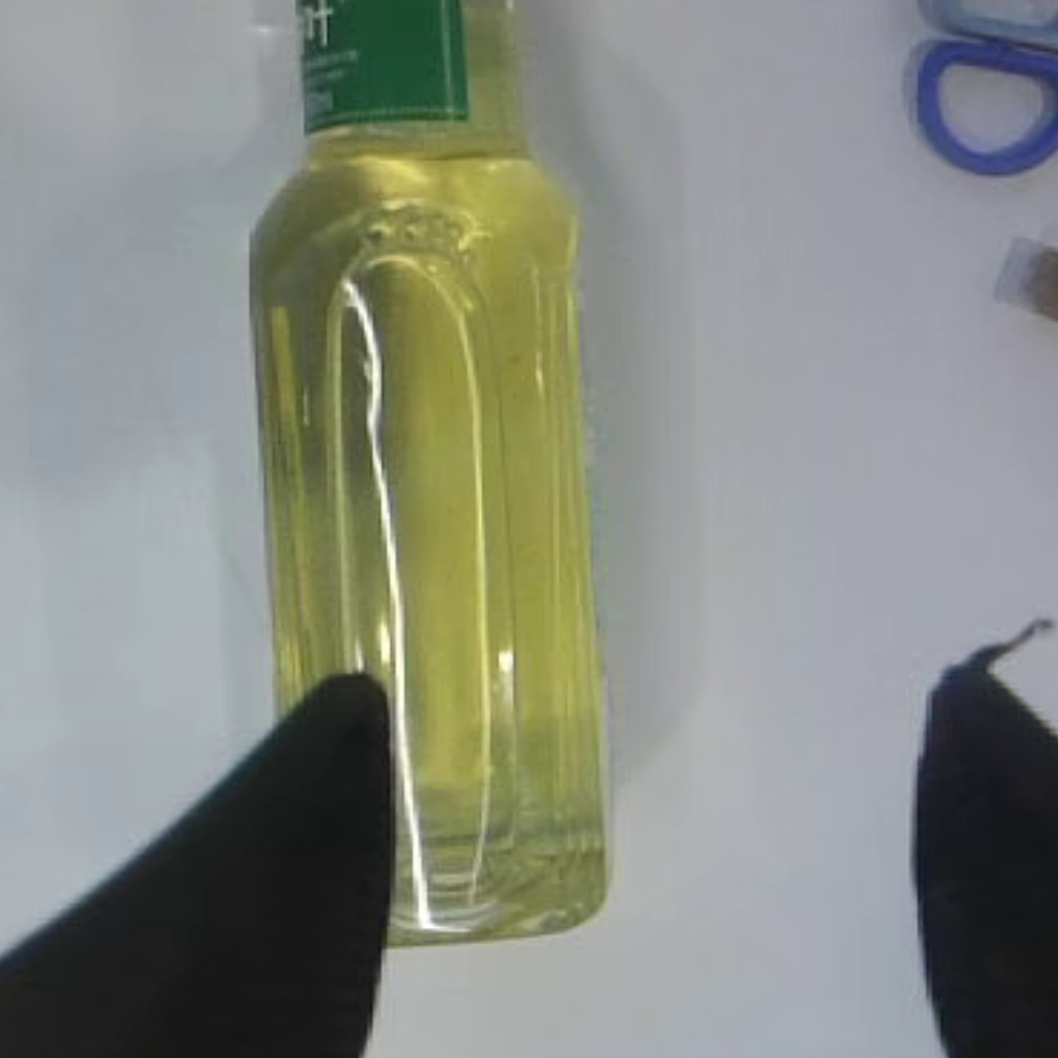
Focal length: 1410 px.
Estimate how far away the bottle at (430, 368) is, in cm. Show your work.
Real size ≈ 5.7 cm
Opposite edges: (259, 377), (577, 361)
Size in pixels = √((577 - 259)² + (377 - 361)²) = 318 px
Distance = focal length · real size / size in pixels = 1410 · 5.7 / 318 = 25.3 cm
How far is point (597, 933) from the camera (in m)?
0.31
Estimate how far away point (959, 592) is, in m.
0.31
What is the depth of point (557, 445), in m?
0.26
